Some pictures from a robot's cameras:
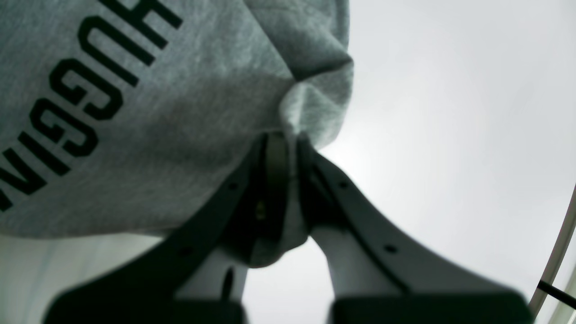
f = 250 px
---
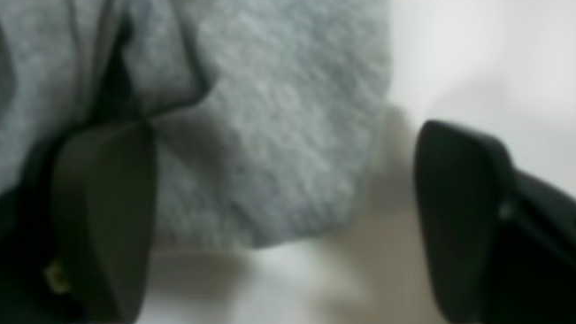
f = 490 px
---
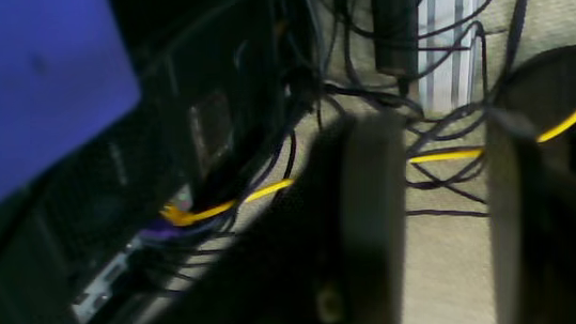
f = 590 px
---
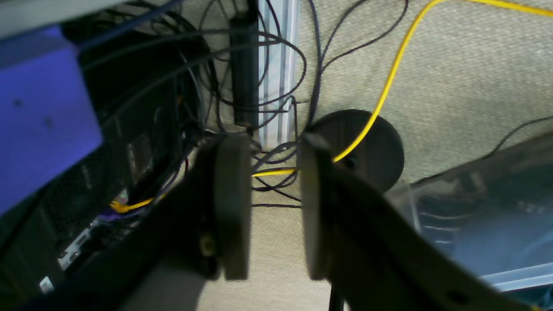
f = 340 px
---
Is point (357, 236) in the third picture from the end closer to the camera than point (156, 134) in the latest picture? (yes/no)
Yes
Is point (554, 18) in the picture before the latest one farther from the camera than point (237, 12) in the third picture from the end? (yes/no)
Yes
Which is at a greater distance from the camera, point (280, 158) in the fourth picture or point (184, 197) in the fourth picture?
point (280, 158) in the fourth picture
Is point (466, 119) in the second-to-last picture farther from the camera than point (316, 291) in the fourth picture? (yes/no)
No
